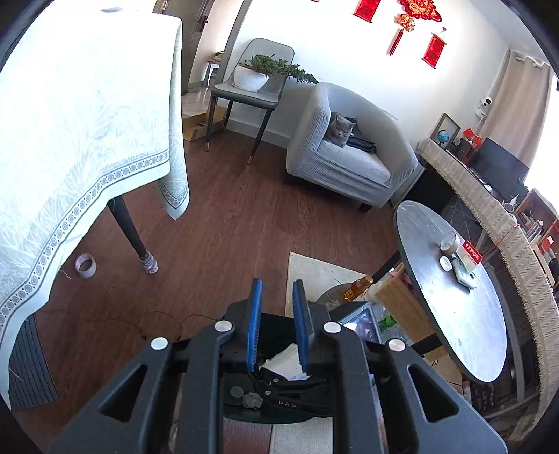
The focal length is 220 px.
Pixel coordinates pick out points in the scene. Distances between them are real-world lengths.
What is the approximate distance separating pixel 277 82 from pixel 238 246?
115.1 centimetres

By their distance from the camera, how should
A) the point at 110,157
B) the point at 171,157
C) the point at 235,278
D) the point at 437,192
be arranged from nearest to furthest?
the point at 110,157, the point at 171,157, the point at 235,278, the point at 437,192

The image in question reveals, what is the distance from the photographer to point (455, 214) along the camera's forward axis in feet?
4.586

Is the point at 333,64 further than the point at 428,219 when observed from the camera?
Yes

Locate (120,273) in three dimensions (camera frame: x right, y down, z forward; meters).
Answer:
(-0.545, 0.147, 0.591)

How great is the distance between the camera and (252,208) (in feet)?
3.430

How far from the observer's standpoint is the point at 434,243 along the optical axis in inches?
14.22

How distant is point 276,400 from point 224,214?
0.854 m

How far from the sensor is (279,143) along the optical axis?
1652 millimetres

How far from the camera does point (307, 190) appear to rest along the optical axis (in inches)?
52.88

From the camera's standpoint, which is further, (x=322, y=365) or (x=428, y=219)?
(x=428, y=219)

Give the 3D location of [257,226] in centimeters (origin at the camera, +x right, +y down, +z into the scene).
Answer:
(-9.1, -2.1, 97.2)

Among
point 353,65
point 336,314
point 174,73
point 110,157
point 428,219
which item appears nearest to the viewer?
point 336,314

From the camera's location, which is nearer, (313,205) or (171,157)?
(171,157)

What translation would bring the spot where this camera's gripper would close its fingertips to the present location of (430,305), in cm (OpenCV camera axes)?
(21.4, 6.8, 10.0)

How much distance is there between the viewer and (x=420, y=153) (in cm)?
147.7

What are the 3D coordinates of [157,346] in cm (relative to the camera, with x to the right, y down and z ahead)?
(-4.5, 4.3, 6.2)

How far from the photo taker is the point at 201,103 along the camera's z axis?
1.890m

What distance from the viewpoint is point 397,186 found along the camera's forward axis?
3.770 feet

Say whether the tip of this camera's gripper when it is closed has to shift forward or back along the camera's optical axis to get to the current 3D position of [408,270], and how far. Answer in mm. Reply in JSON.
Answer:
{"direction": "forward", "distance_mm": 143}

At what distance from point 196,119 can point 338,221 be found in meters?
1.302

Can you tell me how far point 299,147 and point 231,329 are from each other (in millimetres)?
1115

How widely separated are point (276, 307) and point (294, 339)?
0.265 meters

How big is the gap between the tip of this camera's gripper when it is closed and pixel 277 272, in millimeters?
719

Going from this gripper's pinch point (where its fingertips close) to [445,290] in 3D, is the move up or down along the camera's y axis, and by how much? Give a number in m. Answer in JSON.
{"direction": "down", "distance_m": 0.063}

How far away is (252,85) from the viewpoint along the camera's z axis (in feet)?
3.525

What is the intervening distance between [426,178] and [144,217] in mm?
1903
